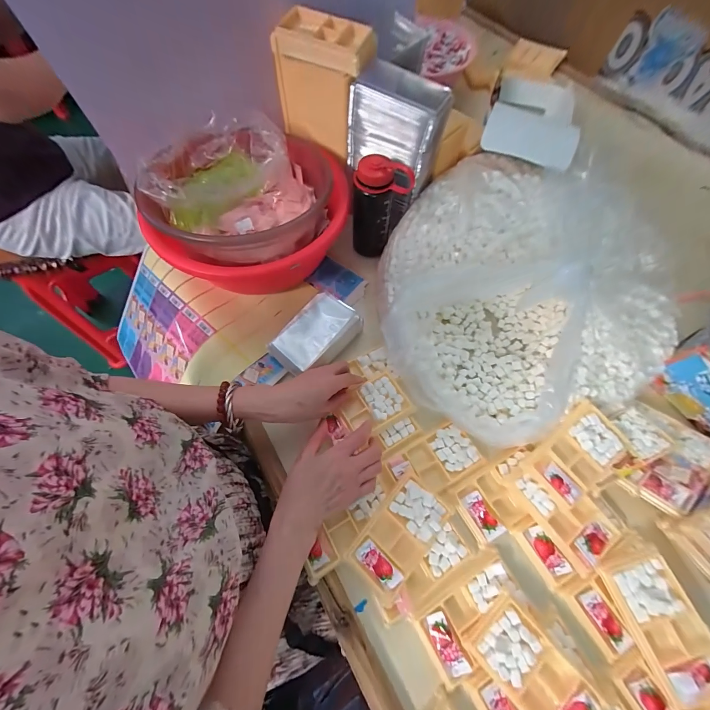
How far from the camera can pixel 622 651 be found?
34.6 cm

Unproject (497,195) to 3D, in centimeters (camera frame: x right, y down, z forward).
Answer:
(22.0, -24.6, 47.5)

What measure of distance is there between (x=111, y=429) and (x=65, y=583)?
0.104m

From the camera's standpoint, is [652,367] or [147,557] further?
[652,367]

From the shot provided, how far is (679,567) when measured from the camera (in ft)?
1.246

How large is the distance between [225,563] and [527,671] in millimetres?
344

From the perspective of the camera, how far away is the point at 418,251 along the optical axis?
488mm

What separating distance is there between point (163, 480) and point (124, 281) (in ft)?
4.207

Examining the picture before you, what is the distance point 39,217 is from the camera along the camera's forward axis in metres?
0.706

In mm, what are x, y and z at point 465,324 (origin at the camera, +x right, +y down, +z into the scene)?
(190, -52, 528)

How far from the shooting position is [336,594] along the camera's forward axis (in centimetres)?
36.8

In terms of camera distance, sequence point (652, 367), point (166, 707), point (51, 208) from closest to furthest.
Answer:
1. point (166, 707)
2. point (652, 367)
3. point (51, 208)

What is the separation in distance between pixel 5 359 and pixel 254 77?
46.2cm

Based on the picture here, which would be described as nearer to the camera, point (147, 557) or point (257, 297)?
point (147, 557)

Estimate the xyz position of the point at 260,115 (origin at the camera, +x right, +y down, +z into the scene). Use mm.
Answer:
(-158, -398, 510)

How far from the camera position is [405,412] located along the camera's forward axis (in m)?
0.446

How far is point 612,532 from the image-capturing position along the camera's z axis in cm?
39.0

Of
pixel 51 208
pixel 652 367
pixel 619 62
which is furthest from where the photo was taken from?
pixel 619 62

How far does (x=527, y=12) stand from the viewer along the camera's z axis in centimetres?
99.0

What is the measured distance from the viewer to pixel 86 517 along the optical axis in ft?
0.592

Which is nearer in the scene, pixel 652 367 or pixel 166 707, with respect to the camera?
pixel 166 707

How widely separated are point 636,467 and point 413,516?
11.79 inches

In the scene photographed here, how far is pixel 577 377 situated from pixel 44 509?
56.4 cm
